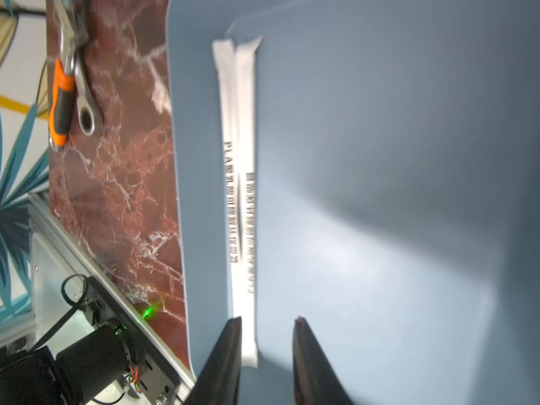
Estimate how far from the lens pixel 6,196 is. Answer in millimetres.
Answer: about 389 millimetres
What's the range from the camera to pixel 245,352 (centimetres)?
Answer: about 19.6 centimetres
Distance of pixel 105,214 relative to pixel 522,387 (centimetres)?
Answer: about 38.0 centimetres
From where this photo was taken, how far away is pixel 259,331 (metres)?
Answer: about 0.189 metres
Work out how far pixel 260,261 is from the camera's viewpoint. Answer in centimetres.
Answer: about 17.4 centimetres
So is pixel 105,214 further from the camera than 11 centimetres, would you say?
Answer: yes
